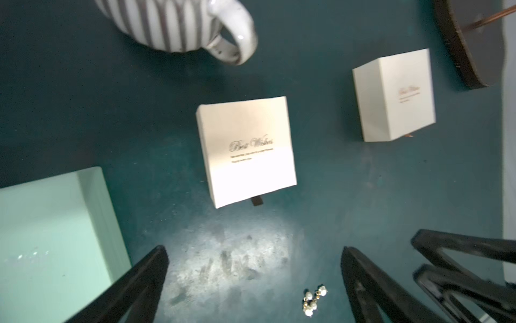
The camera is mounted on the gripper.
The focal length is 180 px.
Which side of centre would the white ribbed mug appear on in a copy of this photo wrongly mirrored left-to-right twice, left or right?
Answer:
Left.
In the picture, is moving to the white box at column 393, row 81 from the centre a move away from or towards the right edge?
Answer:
Towards.
